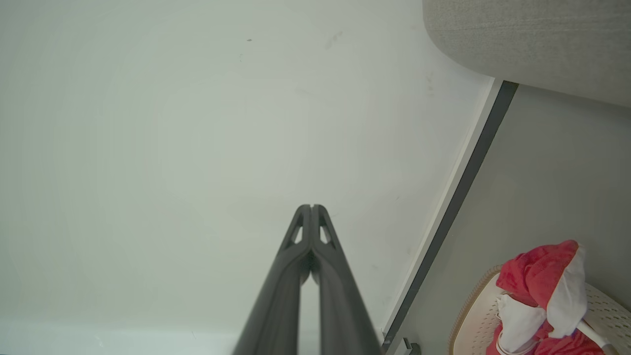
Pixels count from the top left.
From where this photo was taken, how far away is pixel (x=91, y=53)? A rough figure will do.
45 cm
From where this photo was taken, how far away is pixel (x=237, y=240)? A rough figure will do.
73 cm
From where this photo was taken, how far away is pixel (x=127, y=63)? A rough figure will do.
47 cm
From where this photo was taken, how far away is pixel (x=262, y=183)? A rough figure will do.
63 cm
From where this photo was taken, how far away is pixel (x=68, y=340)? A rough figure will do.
93 cm
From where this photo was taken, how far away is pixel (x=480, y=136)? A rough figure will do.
59 cm
